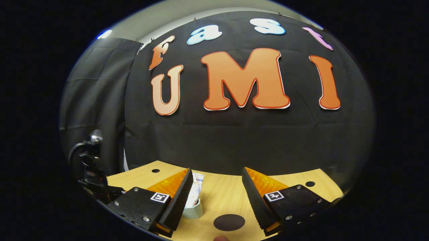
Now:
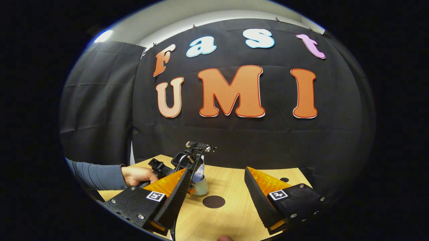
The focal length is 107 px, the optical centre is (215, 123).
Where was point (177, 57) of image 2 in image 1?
[176, 46]
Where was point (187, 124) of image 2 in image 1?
[187, 122]
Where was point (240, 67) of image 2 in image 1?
[253, 49]
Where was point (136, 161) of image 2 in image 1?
[129, 167]
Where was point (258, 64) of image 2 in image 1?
[273, 47]
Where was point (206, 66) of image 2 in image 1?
[211, 51]
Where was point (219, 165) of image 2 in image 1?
[231, 174]
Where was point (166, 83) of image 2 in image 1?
[162, 75]
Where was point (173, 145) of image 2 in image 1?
[171, 149]
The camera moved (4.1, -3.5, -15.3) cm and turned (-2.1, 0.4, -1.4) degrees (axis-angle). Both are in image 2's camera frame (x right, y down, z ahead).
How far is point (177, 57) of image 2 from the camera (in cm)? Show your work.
Same point in image 1: (176, 46)
Lens distortion: too large to triangulate
Depth ~ 62.5 cm
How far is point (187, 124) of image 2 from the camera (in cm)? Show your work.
Same point in image 1: (187, 122)
Lens distortion: small
With the camera's turn undone = (187, 122) rotated by (2.1, -0.4, 1.4) degrees = (186, 117)
Parallax in y = 117 - 124 = -7 px, too small to triangulate
Depth ~ 67.3 cm
